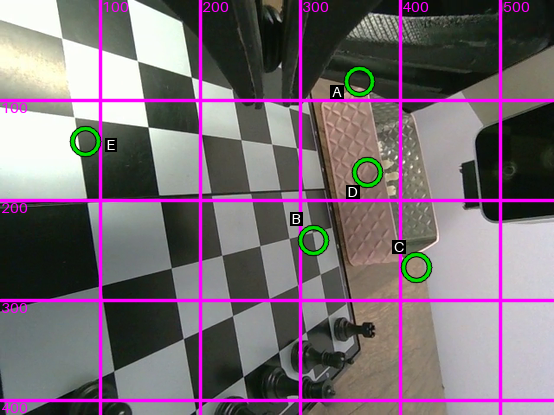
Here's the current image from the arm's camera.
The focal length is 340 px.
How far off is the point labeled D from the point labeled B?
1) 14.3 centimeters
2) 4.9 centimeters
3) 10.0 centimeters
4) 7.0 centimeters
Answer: 3)
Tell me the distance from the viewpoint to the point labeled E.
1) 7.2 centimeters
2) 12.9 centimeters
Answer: 2)
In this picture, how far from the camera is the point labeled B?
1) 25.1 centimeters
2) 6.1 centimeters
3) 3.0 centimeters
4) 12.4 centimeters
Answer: 1)
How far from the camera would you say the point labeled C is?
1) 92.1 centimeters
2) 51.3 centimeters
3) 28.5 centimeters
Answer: 2)
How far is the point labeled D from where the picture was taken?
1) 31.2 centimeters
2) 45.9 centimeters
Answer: 1)
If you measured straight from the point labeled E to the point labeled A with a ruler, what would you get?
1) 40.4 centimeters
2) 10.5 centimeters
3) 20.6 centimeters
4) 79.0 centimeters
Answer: 2)
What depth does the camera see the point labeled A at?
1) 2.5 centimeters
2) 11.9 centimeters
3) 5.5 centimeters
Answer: 2)
